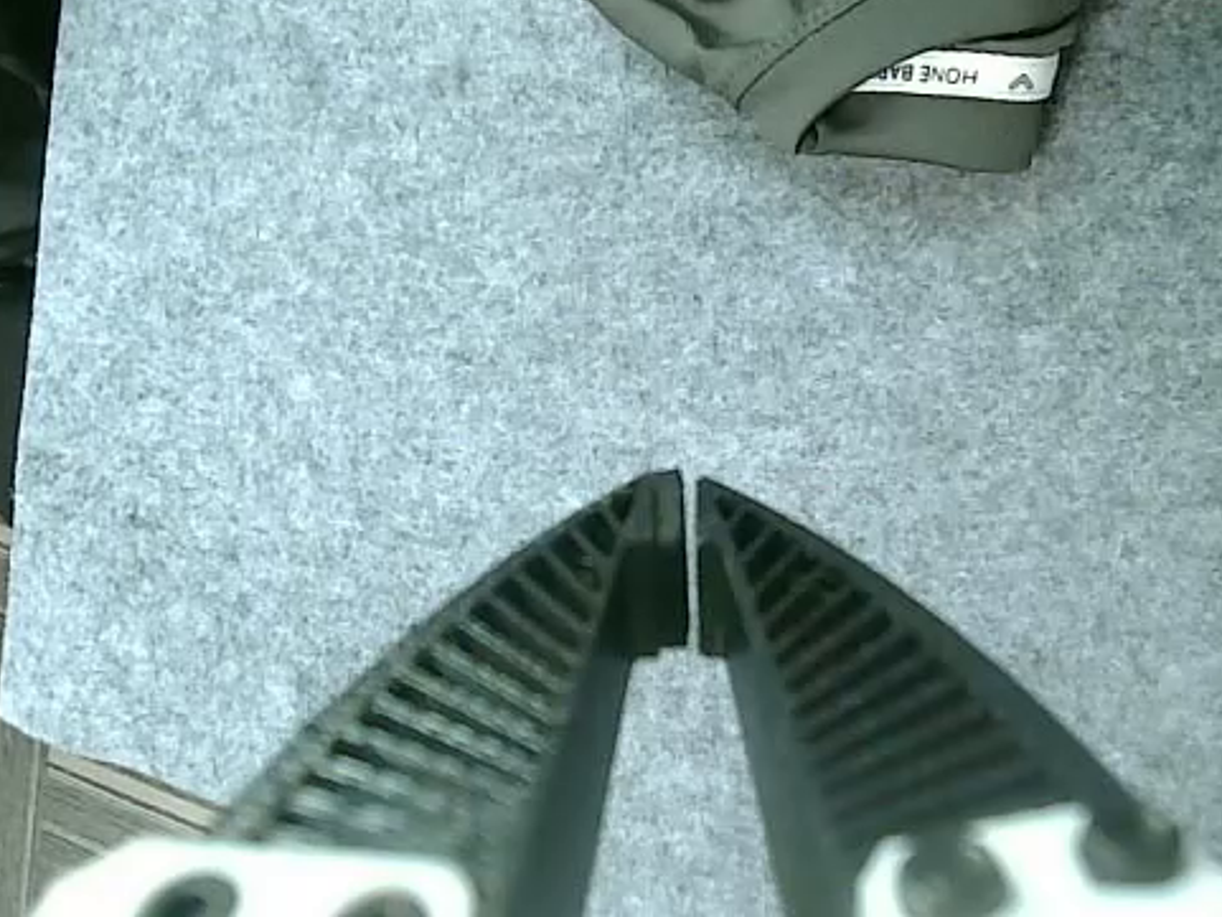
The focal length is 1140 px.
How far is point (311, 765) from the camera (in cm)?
8.8
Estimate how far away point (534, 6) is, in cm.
31.6
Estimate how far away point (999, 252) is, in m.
0.276
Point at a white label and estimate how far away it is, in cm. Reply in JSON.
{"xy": [943, 72], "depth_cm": 25.1}
